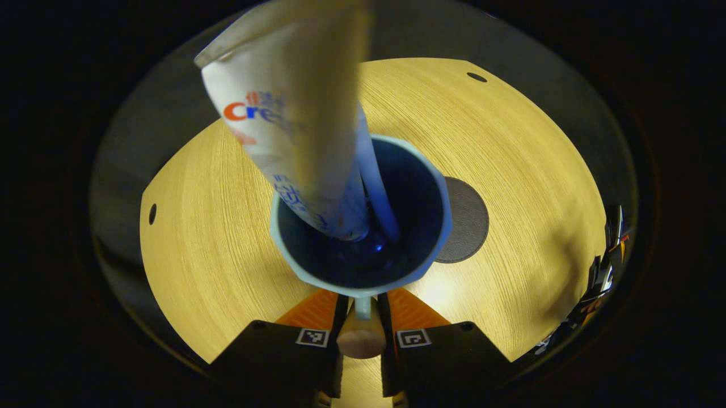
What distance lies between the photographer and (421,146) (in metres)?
0.258

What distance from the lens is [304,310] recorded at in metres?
0.088

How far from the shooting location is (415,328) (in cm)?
7.1

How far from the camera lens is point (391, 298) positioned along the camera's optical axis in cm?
10.4

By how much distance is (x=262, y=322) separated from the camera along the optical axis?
6.6 cm

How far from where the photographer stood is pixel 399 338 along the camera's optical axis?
6.1 centimetres

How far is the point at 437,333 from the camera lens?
6.1 cm

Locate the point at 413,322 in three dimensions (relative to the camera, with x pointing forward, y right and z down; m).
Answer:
(0.077, 0.027, 0.071)

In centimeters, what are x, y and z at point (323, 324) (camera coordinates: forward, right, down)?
(7.6, -2.1, 7.0)

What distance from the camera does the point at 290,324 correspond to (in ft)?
0.236

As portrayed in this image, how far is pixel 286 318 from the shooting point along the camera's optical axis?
77mm
